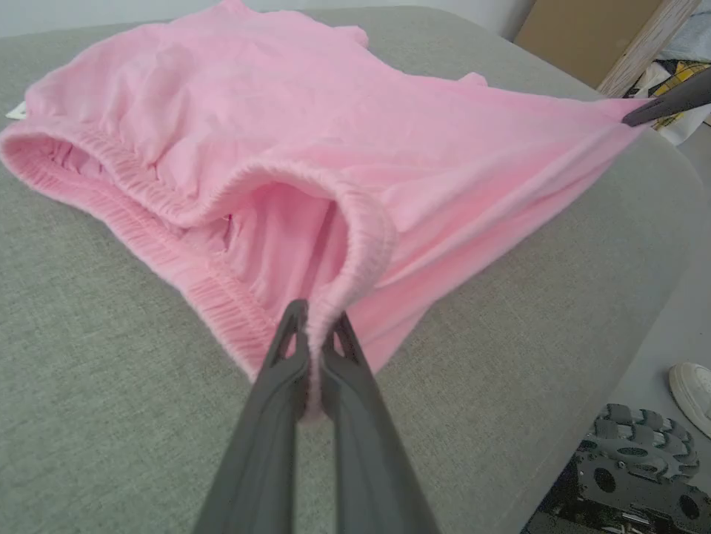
* **farther one between the surface at (156, 118) and the brown cardboard box seen at (572, 33):** The brown cardboard box seen at (572, 33)
* **farther one between the light wooden post seen at (640, 52) and the surface at (55, 124):** The light wooden post seen at (640, 52)
* **farther one between the surface at (615, 236) and the surface at (475, 337):** The surface at (615, 236)
* **farther one between the surface at (147, 200) and the surface at (678, 351):** The surface at (678, 351)
* **the light wooden post seen at (640, 52) → the surface at (147, 200) length:** 1187 millimeters
* **the surface at (212, 251) depth estimate:** 155 millimeters
